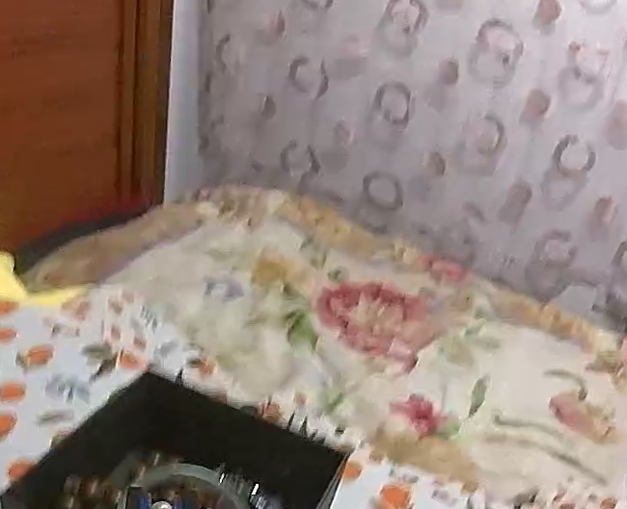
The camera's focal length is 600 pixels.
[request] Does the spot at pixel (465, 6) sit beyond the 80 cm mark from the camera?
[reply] yes
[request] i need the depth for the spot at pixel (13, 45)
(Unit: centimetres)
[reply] ~95 cm
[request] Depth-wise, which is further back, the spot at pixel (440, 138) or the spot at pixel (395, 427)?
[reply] the spot at pixel (440, 138)
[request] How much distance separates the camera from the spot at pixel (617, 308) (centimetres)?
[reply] ~193 cm
